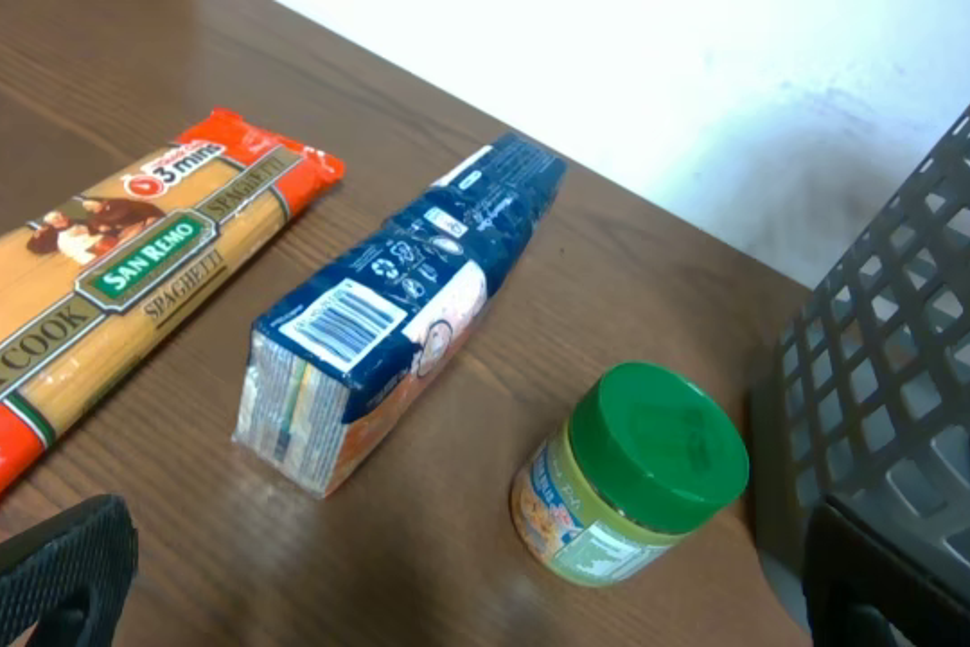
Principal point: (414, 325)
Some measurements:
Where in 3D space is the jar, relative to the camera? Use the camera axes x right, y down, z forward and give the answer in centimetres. (8.0, 5.5, 21.1)
